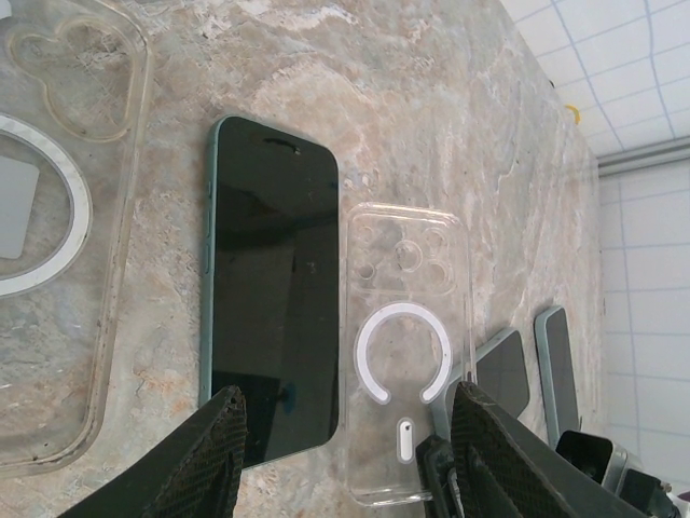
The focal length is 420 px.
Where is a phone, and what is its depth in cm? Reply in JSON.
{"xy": [270, 299], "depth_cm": 18.5}
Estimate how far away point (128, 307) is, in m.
0.150
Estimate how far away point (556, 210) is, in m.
0.524
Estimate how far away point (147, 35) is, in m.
0.164
